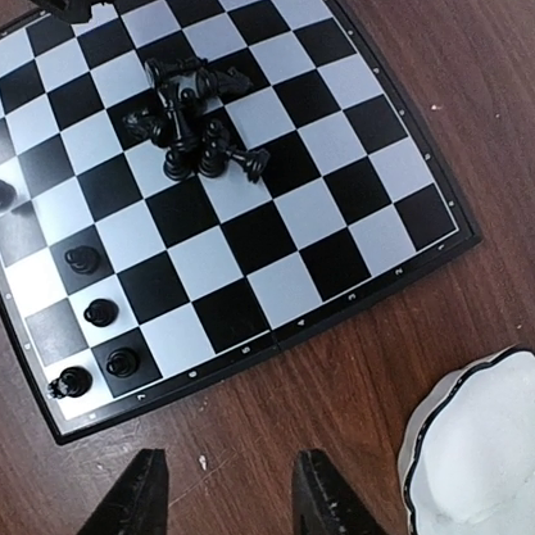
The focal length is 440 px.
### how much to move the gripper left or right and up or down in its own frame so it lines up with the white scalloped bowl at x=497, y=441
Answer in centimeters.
right: 17.7; down: 12.4

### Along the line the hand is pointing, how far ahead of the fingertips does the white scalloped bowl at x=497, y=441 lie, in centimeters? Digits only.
9.1

